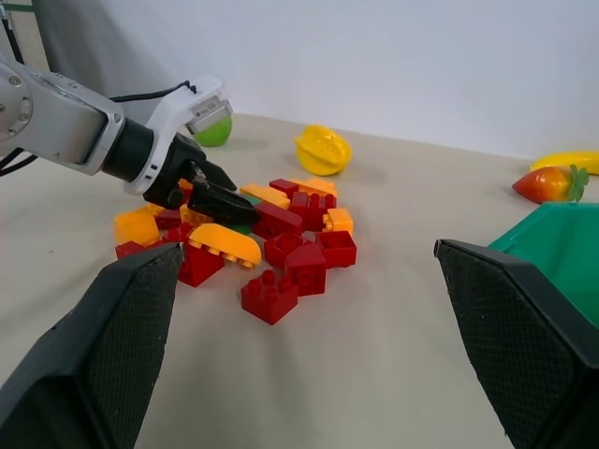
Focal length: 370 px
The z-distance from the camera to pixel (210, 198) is 31 cm.
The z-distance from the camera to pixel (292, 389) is 22 cm.
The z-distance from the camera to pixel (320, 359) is 24 cm.
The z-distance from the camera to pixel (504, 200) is 47 cm.
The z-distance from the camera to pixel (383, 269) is 33 cm.
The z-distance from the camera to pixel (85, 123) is 27 cm.
